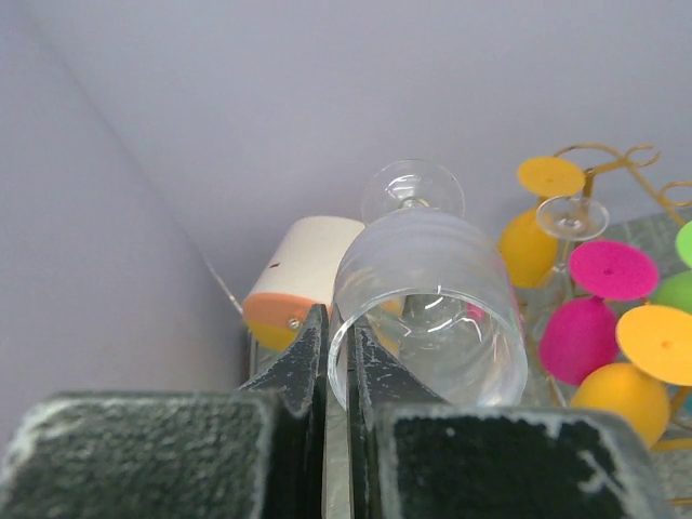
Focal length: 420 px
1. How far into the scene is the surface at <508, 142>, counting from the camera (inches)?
Approximately 27.1 inches.
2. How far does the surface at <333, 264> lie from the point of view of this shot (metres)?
Estimated at 0.609 metres.
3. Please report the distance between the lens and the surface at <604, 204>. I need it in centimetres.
81.2 centimetres.
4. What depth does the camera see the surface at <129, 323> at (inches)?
Its depth is about 20.7 inches.
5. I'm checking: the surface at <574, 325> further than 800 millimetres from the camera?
No.
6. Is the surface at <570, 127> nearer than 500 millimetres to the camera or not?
No.
